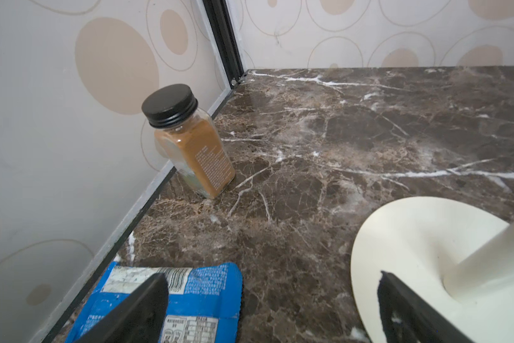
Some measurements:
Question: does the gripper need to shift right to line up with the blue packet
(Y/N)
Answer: N

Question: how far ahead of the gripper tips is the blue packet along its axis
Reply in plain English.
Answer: The forward distance from the fingertips along the approach axis to the blue packet is 1.7 inches.

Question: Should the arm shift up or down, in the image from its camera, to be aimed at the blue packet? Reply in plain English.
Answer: In image space, the end effector points at the blue packet after moving down.

